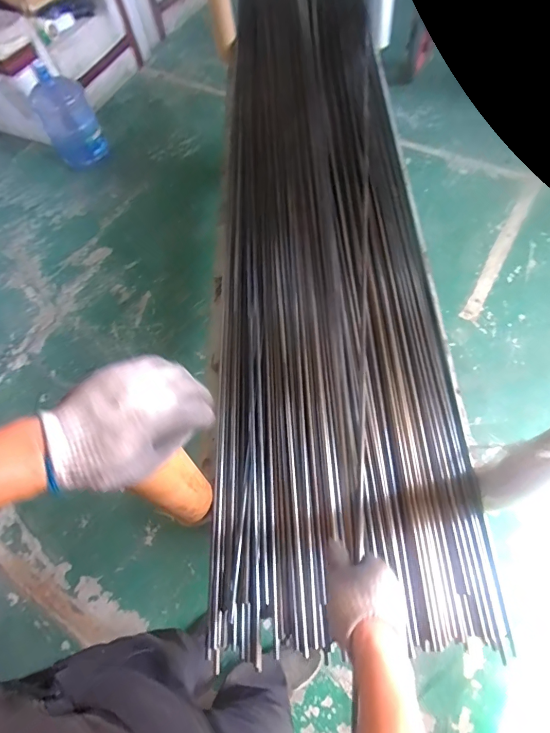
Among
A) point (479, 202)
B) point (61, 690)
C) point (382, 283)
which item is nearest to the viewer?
point (61, 690)

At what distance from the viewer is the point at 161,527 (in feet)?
4.616

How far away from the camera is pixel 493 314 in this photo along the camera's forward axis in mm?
1624

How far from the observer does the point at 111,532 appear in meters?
1.408

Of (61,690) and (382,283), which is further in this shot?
(382,283)

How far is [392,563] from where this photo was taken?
721 millimetres

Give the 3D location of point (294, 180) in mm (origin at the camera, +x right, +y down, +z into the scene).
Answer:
(58, -530, 1176)

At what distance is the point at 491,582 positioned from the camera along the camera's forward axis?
681 millimetres

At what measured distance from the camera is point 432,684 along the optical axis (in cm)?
115.7

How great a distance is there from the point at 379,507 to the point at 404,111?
2132 millimetres

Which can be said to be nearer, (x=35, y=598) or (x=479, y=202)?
(x=35, y=598)

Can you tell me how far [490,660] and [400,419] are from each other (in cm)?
88.2

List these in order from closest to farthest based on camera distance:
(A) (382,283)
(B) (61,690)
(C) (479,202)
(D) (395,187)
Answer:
(B) (61,690)
(A) (382,283)
(D) (395,187)
(C) (479,202)

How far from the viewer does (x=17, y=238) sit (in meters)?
2.099

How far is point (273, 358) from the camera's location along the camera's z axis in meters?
0.956

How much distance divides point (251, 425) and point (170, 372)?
1.701 ft

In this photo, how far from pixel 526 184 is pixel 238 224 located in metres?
1.517

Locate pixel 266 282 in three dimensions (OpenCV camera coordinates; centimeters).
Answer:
(-2.0, -21.5, 106.2)

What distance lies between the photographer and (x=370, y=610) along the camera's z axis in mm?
435

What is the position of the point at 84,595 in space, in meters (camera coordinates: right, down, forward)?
(-0.602, 0.728, 1.323)

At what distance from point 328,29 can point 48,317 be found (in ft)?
5.238

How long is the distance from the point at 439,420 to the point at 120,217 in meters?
1.899

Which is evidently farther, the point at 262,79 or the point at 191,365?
the point at 191,365
